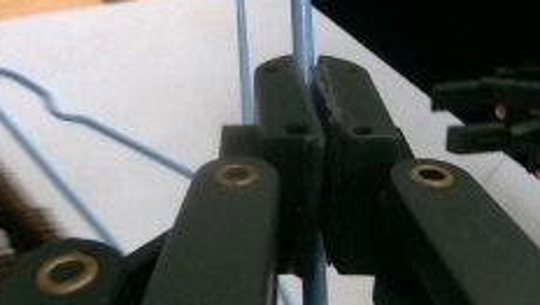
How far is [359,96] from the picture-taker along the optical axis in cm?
10.1

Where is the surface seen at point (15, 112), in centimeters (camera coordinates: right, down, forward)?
(-18.5, -2.9, 36.6)

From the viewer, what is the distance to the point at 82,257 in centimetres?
6.5

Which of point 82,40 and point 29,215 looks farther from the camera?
point 82,40

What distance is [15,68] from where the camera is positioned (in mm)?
397

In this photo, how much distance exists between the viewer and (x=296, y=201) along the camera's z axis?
0.090 meters

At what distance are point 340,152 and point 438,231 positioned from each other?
0.025 metres

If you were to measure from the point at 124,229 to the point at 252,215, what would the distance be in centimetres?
28.4

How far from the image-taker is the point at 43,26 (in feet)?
1.456

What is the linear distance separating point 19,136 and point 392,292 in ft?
1.100

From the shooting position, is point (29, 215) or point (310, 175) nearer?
point (310, 175)

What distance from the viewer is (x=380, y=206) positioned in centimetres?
8.7

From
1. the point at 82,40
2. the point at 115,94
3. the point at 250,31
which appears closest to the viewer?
the point at 115,94

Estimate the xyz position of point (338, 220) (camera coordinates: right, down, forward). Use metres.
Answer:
(0.012, 0.012, 0.091)

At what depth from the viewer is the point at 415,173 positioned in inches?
3.16

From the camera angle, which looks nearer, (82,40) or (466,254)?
(466,254)

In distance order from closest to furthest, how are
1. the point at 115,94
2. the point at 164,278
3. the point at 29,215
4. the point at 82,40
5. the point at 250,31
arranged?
the point at 164,278 → the point at 29,215 → the point at 115,94 → the point at 82,40 → the point at 250,31

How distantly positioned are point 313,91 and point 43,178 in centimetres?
28.2

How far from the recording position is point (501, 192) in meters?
0.545

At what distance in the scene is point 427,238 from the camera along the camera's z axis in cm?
6.7

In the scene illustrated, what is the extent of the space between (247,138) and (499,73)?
389 millimetres

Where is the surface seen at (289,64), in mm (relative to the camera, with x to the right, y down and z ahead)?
(5, -21, 120)

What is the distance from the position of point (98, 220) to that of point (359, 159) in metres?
0.280
